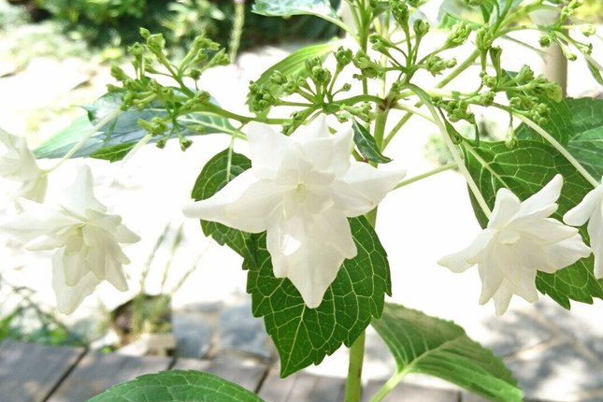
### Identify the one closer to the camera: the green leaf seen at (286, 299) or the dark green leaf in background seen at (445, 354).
The green leaf.

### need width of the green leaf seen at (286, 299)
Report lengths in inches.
2.0 inches.

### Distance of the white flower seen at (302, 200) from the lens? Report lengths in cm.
45.6 centimetres.

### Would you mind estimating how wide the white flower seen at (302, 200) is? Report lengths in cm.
5.1 centimetres.

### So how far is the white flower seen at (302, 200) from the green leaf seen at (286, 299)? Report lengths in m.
0.069 metres.

